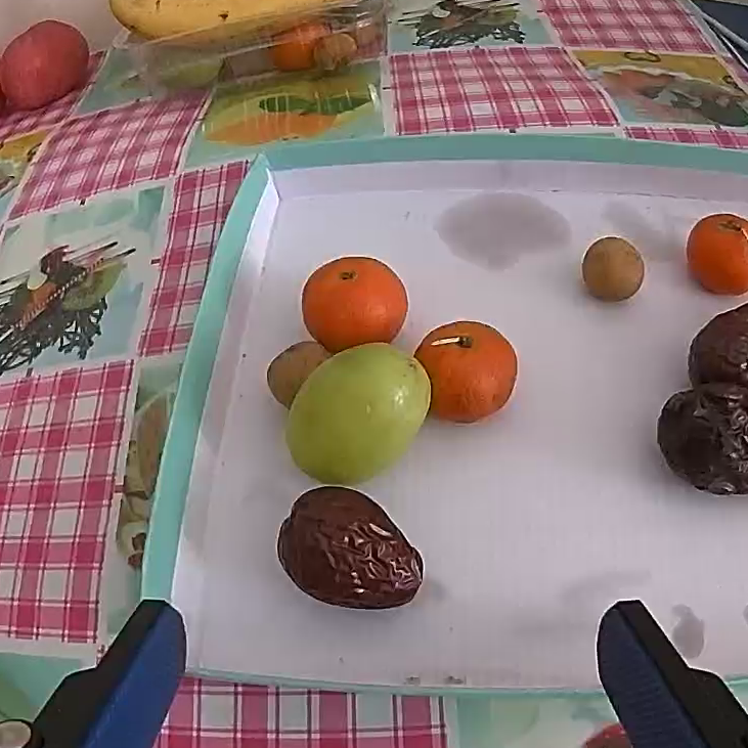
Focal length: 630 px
width of the green pear at pixel (358, 410) in scene (metres):
0.038
camera range to the white tray at pixel (545, 513) (metres):
0.206
